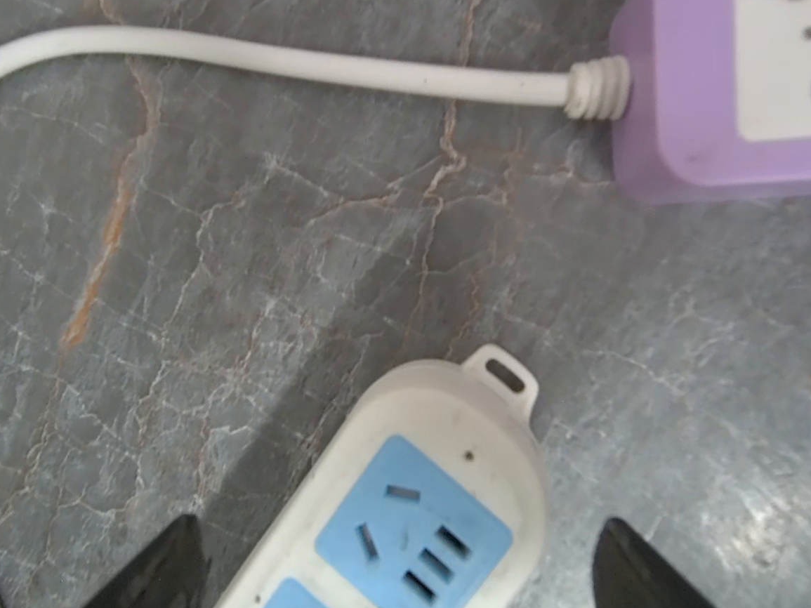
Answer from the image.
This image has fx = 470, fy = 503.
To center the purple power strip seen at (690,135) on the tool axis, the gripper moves 5.8 cm right and 6.8 cm up.
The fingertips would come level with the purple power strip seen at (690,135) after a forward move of 3.1 cm.
